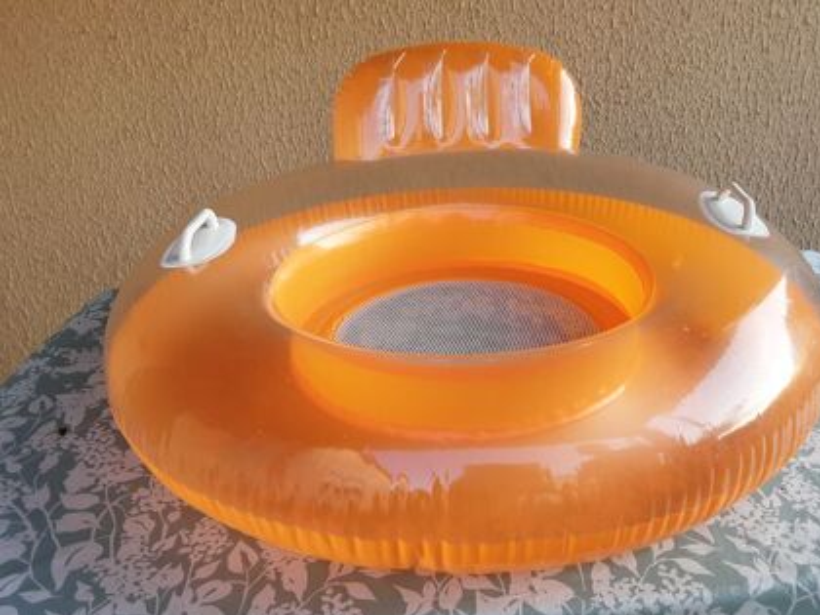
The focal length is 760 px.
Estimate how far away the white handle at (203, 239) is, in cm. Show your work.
Edge pixels: (213, 210), (163, 268)
Real size ≈ 9.2 cm
Apparent size = √((213 − 163)² + (268 − 210)²) = 77 px
Depth = focal length × real size / apparent size = 760 × 9.2 / 77 = 90.8 cm
